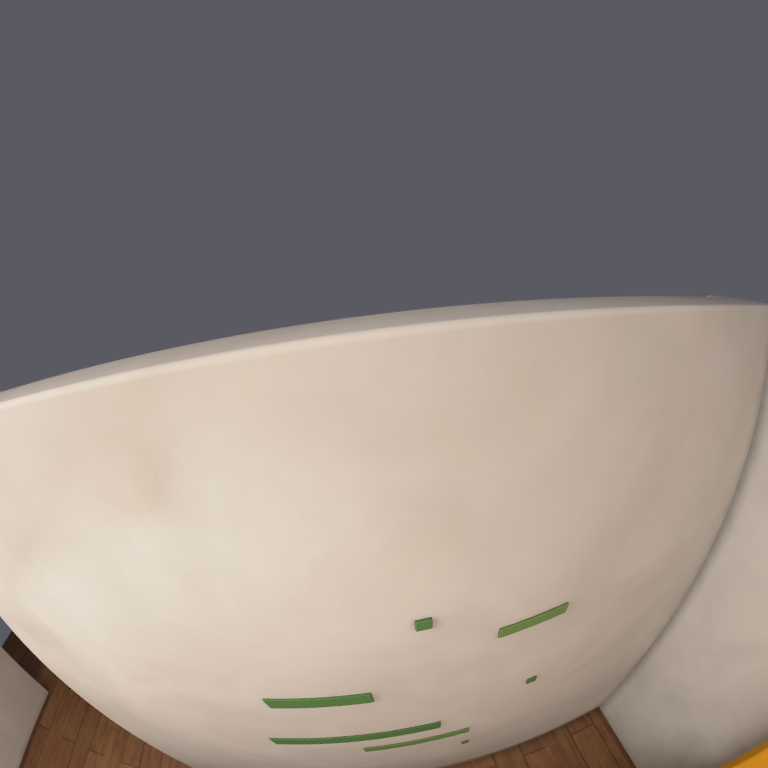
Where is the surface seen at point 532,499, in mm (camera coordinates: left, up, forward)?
(-182, -141, 378)

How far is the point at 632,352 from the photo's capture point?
1.140 feet

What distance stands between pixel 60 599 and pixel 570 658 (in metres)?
1.11

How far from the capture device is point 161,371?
0.28 metres

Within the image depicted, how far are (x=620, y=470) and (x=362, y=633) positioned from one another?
43.7 cm

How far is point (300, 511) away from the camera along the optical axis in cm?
33.5

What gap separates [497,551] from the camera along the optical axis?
15.53 inches

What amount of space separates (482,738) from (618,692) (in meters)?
0.73

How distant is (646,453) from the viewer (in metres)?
0.40

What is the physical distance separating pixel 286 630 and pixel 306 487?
0.26 metres

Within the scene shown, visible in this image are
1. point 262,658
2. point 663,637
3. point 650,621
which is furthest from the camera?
point 663,637

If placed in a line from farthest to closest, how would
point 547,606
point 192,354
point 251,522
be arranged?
point 547,606, point 251,522, point 192,354

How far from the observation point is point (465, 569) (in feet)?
1.29

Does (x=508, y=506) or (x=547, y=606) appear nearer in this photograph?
(x=508, y=506)

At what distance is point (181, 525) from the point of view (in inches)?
12.62

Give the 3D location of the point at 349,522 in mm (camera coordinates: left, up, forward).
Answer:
(37, -148, 347)

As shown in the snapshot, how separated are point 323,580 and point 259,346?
0.28 metres

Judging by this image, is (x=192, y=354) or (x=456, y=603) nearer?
(x=192, y=354)

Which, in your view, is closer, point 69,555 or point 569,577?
point 69,555

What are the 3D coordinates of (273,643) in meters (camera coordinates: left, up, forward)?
(0.165, -0.388, 0.394)

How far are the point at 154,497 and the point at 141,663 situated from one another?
48.2cm

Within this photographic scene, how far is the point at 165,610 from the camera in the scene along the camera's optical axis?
354 mm

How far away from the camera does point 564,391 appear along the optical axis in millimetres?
344
